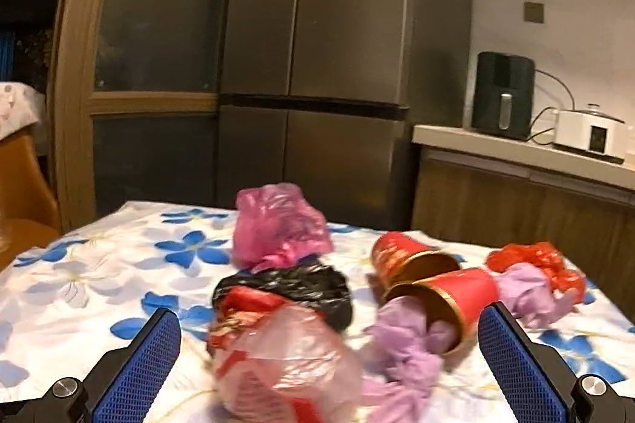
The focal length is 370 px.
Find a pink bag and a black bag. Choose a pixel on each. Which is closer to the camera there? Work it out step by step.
Pink bag: pixel (278, 229), depth ~ 38.3 cm
Black bag: pixel (315, 286), depth ~ 27.8 cm
Comparison: 27.8 < 38.3
Closer to the camera: black bag
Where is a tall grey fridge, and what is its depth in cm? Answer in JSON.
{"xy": [345, 45], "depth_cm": 95.6}
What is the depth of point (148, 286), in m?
0.312
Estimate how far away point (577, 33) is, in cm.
111.6
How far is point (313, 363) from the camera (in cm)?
18.1
